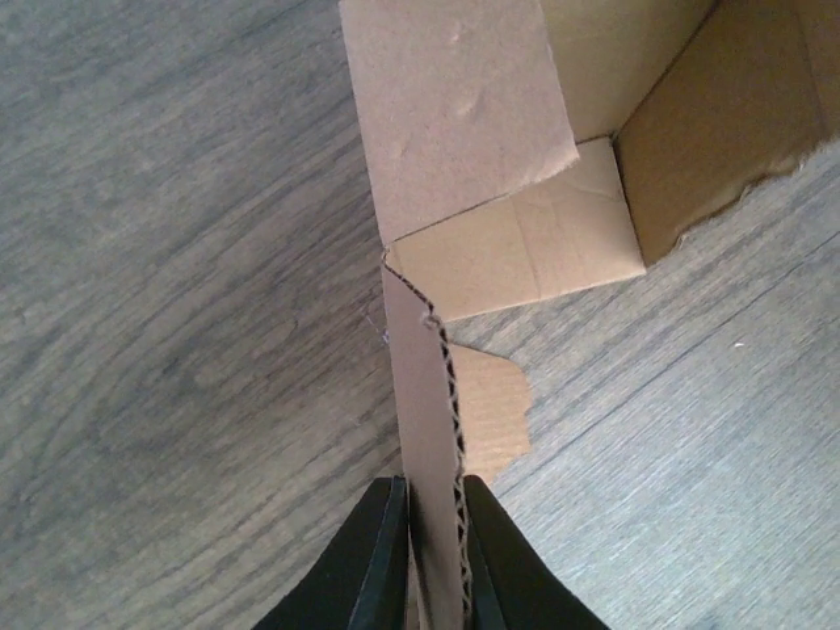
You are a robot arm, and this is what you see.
<question>How far is the box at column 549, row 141 displaced sideways from the gripper fingers? Use a full sentence.</question>
<answer>To line the gripper up with the box, it needs to move 20 mm right.</answer>
<question>how far forward must the claw go to be level with the box
Use a full sentence.</question>
<answer>The along-axis distance from the fingertips to the box works out to 20 mm.</answer>
<question>The box: does the gripper go up or down in its camera picture to point straight at it? Use a full sentence.</question>
<answer>Aiming the end effector at the box requires, in the camera image, a move up.</answer>
